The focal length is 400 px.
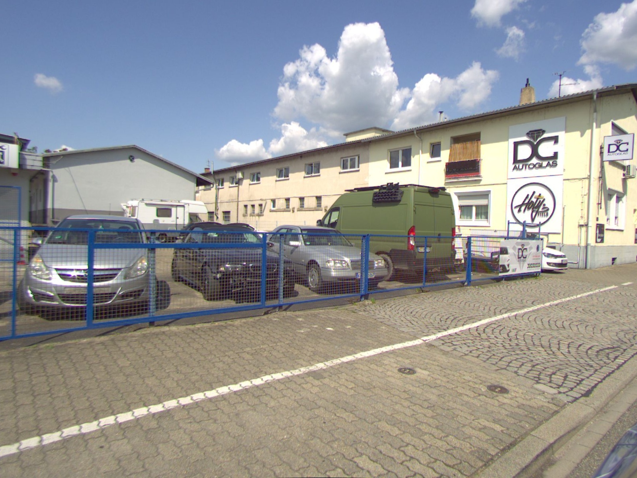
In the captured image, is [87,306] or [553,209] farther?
[553,209]

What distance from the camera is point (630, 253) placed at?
779 inches

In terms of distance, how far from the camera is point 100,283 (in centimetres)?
546

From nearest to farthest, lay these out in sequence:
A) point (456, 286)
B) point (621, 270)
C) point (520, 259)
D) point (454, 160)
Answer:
point (456, 286)
point (520, 259)
point (621, 270)
point (454, 160)

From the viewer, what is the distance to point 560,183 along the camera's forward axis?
17.6 meters

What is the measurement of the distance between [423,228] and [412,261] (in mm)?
2005

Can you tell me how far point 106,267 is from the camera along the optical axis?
474 cm

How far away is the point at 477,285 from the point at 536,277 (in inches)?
144

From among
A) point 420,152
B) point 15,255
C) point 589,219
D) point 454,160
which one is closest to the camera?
point 15,255

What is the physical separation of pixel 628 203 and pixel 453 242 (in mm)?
14145

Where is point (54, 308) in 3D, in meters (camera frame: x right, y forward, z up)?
(-3.51, 5.31, -0.88)

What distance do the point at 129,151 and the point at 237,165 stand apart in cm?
1051

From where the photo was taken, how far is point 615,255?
18.1 metres

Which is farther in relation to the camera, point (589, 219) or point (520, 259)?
point (589, 219)

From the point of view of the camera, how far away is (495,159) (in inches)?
784

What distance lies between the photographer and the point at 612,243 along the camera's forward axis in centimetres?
1779

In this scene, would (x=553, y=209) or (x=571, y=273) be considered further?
(x=553, y=209)

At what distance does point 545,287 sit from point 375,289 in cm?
492

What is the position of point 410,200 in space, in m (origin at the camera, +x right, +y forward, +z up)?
(2.37, 10.17, 0.97)

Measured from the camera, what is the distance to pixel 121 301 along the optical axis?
216 inches

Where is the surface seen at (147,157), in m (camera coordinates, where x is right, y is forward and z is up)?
(-13.99, 32.37, 6.43)

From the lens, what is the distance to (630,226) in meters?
19.8

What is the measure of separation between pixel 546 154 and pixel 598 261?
198 inches
